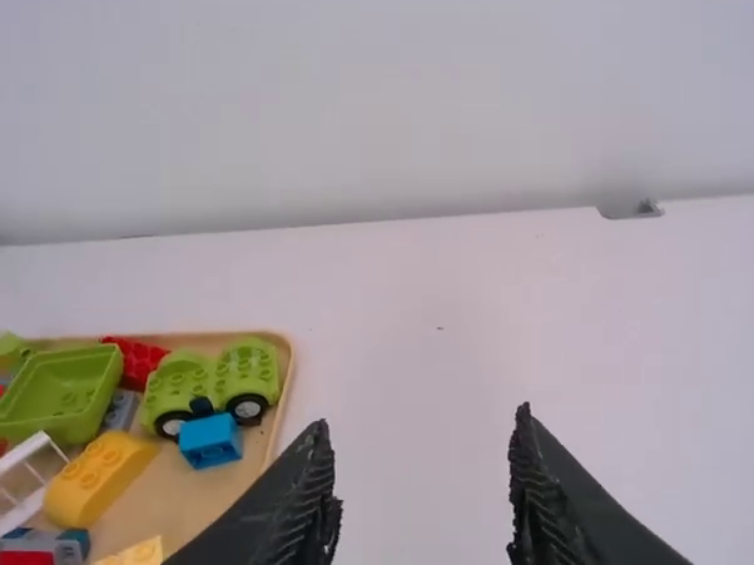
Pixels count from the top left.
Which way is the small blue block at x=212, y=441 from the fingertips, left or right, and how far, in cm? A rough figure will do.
My estimate is 13 centimeters left.

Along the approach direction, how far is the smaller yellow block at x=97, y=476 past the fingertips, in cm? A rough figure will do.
14 centimeters forward.

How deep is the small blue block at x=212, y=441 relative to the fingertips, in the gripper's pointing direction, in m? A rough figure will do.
About 0.16 meters, forward only.

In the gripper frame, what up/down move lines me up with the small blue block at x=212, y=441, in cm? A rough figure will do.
For the arm to point straight at the small blue block at x=212, y=441, its up/down shift in the gripper's own frame is 16 centimeters down.

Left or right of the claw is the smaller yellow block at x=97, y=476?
Left, I think.

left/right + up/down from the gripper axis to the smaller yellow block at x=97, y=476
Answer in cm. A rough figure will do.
It's 19 centimeters left and 17 centimeters down in the gripper's frame.

